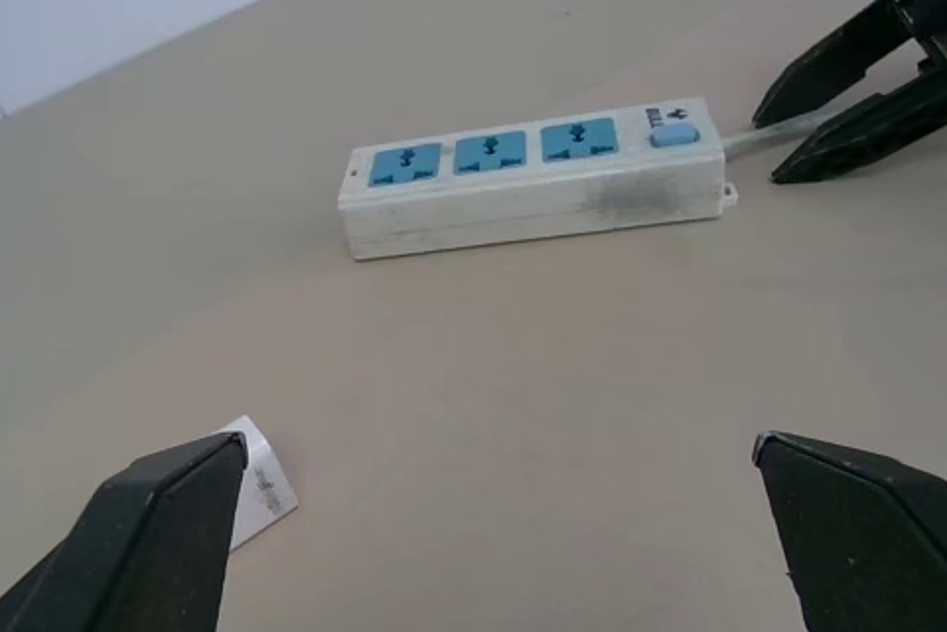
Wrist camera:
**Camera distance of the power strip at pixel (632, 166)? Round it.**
33 cm

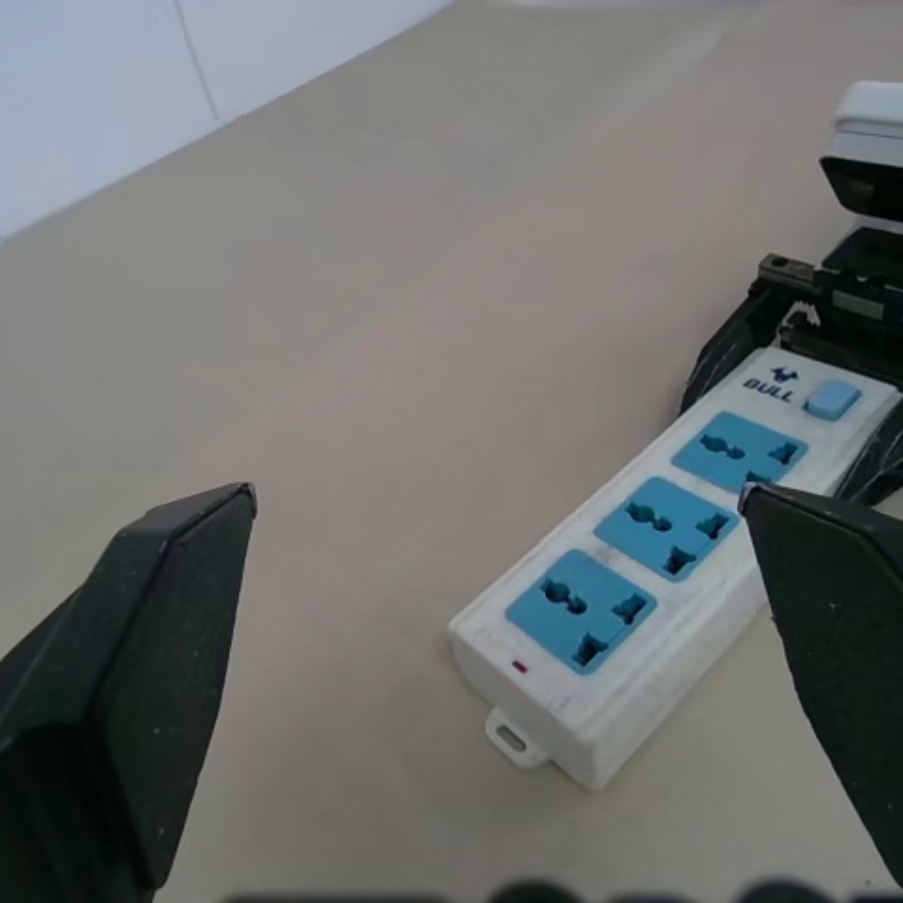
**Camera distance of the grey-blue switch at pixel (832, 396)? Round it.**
26 cm

